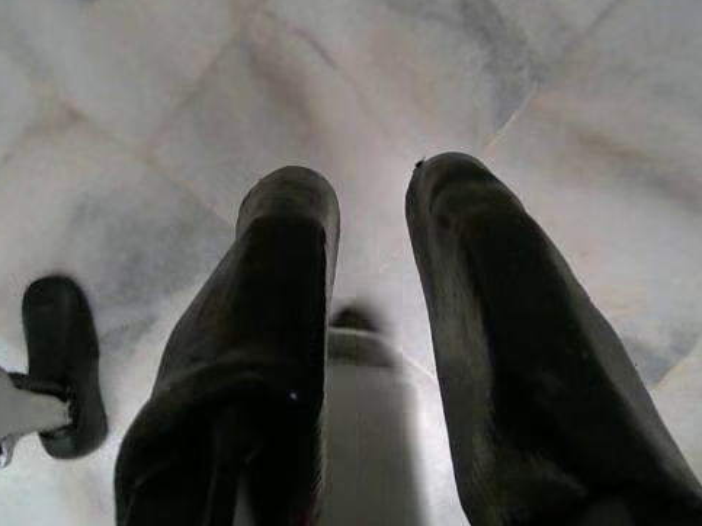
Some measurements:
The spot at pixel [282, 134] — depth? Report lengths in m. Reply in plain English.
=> The spot at pixel [282, 134] appears at a camera distance of 0.64 m.
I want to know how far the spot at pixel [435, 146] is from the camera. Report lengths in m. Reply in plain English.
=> By my estimate, the spot at pixel [435, 146] is 0.64 m from the camera.
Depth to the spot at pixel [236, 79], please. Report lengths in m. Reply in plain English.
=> The spot at pixel [236, 79] sits 0.64 m from the camera.
